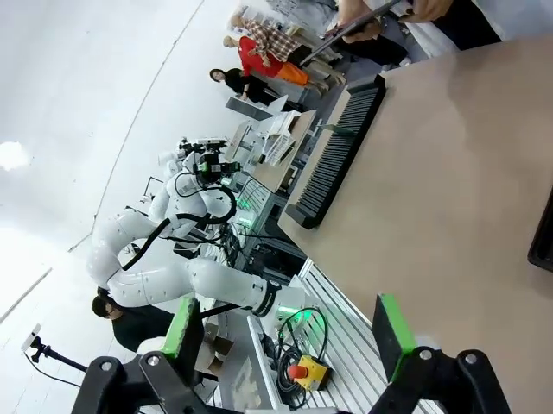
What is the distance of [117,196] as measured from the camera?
481.5 cm

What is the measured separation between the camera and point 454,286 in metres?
0.38

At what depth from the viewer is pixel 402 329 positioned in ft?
0.35

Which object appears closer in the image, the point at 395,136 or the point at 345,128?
the point at 395,136

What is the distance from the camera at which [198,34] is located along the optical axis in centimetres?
433.4

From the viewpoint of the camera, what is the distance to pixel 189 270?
916mm

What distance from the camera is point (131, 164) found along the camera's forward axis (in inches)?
185.87

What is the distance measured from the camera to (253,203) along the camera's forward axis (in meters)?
2.31

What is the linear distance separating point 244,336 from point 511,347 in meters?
1.09

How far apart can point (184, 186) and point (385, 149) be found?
661 mm

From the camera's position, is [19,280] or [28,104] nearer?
[19,280]

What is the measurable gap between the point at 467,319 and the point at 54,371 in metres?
3.05

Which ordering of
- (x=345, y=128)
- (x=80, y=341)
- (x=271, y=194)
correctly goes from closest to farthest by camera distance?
(x=345, y=128)
(x=271, y=194)
(x=80, y=341)

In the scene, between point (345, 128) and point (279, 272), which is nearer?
point (345, 128)

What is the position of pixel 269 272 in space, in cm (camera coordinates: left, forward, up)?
(6.7, 241.1, -47.0)

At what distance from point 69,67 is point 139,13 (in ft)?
4.80

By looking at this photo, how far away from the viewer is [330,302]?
2.995ft

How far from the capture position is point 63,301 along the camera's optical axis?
9.519ft

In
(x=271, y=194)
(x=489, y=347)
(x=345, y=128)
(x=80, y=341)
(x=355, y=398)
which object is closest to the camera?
(x=489, y=347)

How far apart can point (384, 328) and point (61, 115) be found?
18.548ft

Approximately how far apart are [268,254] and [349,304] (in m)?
1.75

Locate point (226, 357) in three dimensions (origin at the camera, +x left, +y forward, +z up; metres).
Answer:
(0.228, 1.276, -0.646)

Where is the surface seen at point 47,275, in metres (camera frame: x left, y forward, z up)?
(2.909, 3.118, -0.790)
